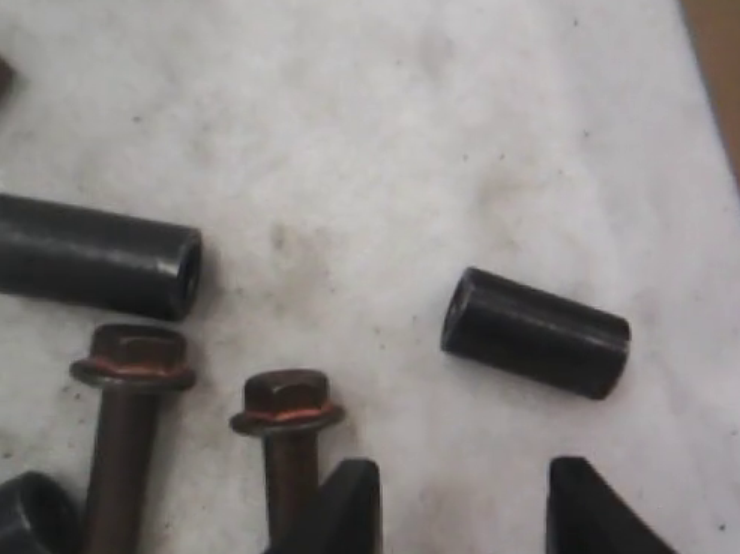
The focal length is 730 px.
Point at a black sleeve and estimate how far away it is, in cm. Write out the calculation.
Location: (536, 331)
Edges: (523, 376), (550, 293)
Size in pixels = sqrt((550 - 523)**2 + (376 - 293)**2) = 87 px
True size ~ 1.7 cm
Distance from the camera = focal length * true size / size in pixels = 730 * 1.7 / 87 = 14.3 cm
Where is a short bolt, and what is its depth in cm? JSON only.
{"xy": [288, 418], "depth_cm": 13.0}
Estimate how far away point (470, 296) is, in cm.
13.4
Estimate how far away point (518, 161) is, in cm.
15.1
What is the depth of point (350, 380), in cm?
14.6
